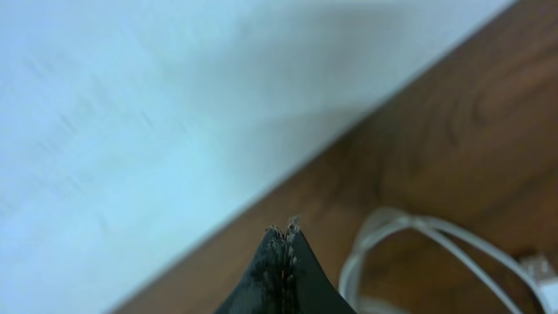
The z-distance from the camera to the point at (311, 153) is twenty-four centimetres.
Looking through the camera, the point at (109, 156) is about sixteen centimetres away.
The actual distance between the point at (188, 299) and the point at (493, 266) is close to twenty-two centimetres.
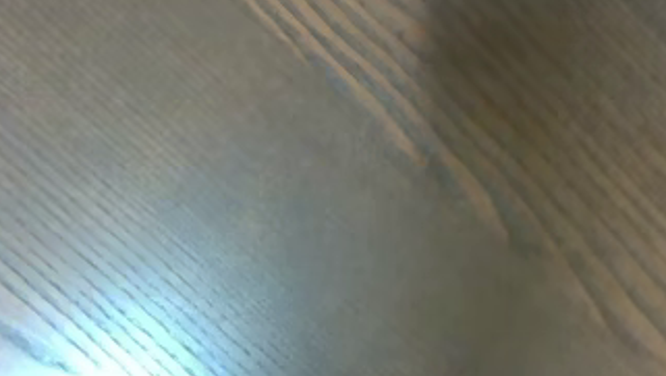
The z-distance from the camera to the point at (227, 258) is thirty-five centimetres.
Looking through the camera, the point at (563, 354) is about thirty-five centimetres away.
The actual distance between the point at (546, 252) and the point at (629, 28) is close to thirteen centimetres.
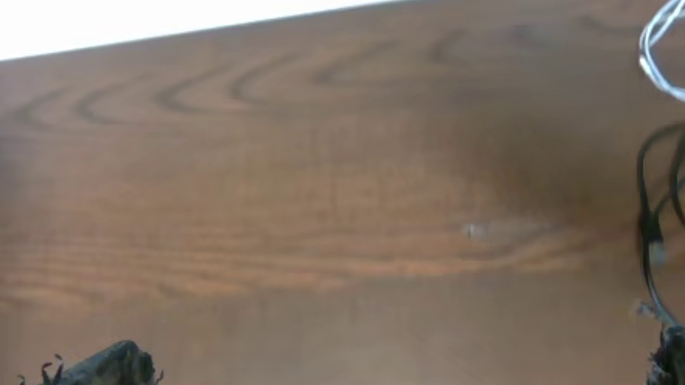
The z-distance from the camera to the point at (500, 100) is fifty-two centimetres.
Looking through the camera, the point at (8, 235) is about sixty centimetres away.
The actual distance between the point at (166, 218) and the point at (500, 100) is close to thirty-eight centimetres.
